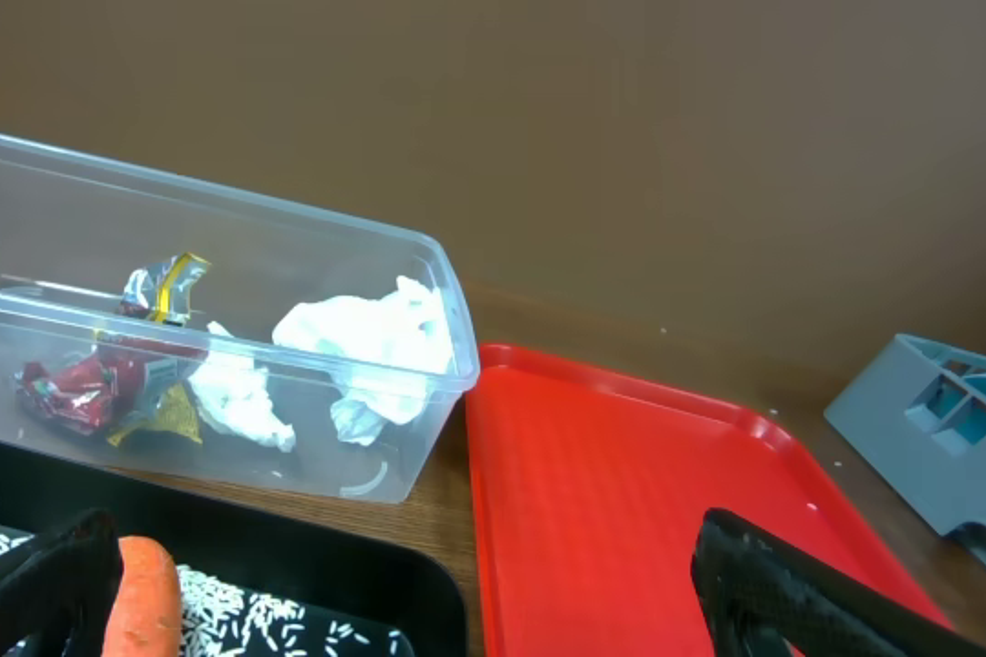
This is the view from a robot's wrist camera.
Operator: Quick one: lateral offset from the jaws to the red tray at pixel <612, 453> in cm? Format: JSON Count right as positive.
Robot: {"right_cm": 14.6}
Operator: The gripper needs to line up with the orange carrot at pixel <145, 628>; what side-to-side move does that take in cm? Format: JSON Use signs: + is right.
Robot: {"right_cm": -9.4}
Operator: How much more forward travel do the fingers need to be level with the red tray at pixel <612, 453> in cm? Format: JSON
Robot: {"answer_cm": 27.8}
